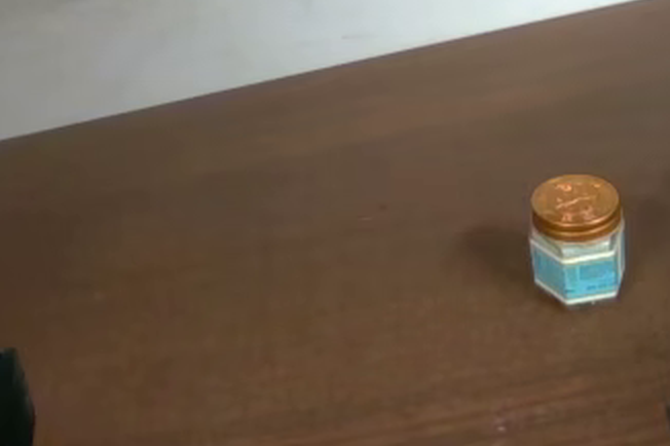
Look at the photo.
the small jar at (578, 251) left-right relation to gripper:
Right
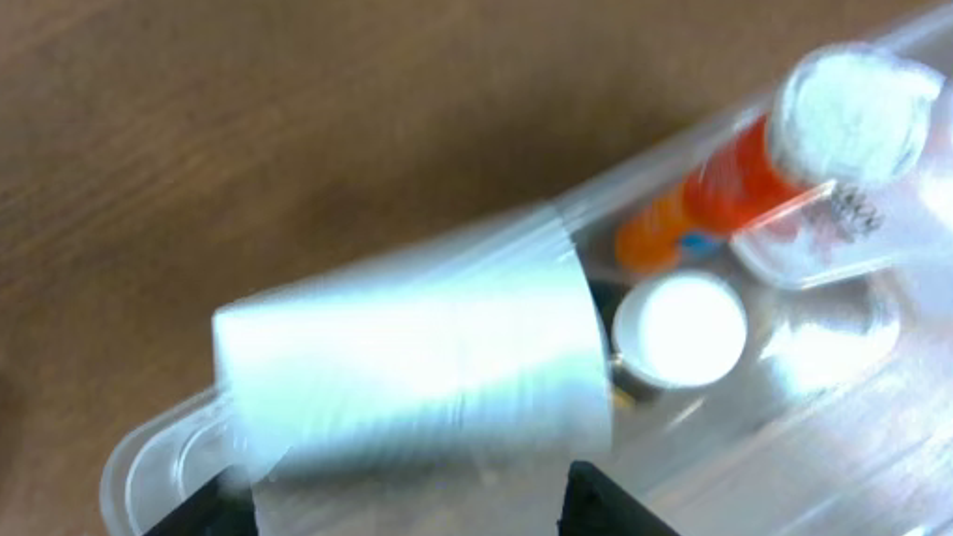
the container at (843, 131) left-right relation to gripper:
Right
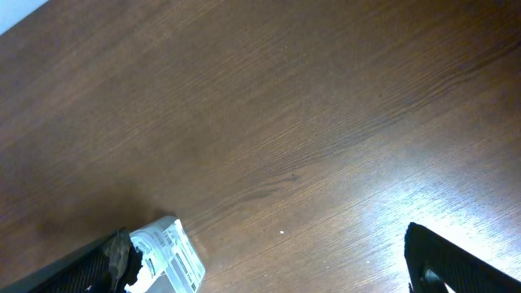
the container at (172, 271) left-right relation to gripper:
Left
